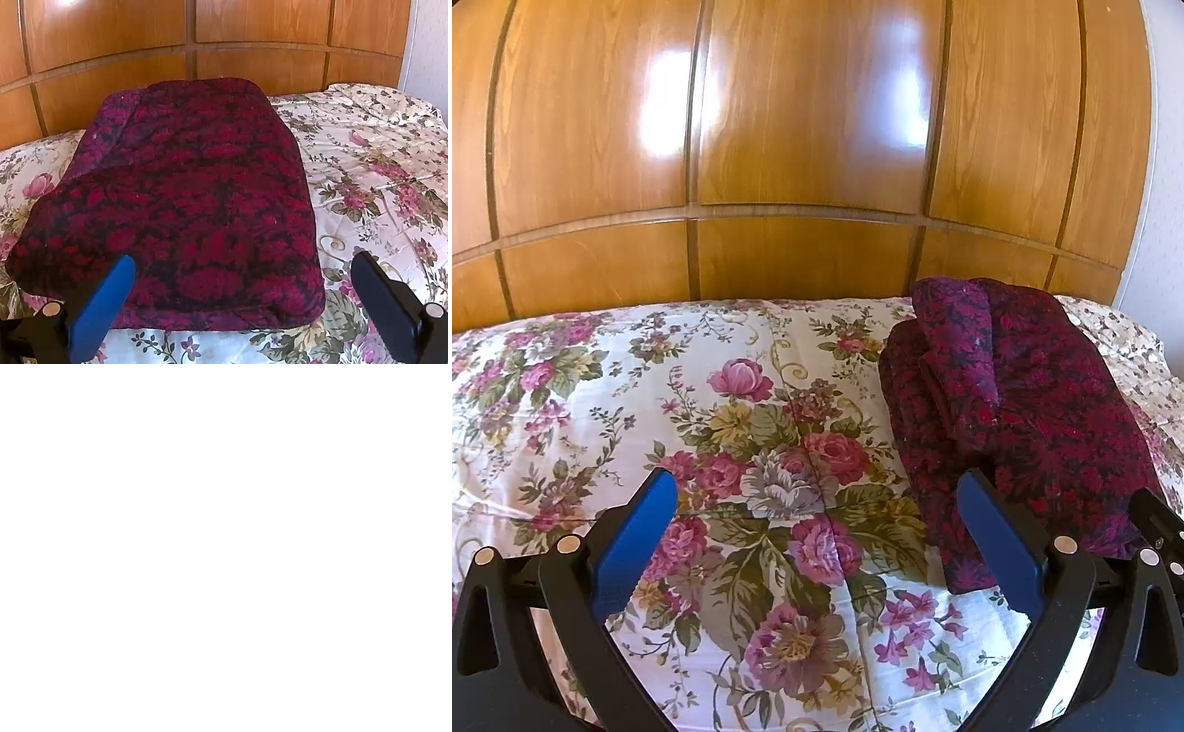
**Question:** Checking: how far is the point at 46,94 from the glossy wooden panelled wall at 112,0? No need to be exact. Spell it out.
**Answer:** twenty-five centimetres

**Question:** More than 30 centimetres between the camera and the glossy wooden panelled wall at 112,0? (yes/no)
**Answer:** yes

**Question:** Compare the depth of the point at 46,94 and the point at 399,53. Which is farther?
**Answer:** the point at 399,53

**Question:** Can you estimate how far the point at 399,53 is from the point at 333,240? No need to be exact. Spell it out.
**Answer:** eighty-seven centimetres

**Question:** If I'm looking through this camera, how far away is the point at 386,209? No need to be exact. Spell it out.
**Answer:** twenty-nine centimetres

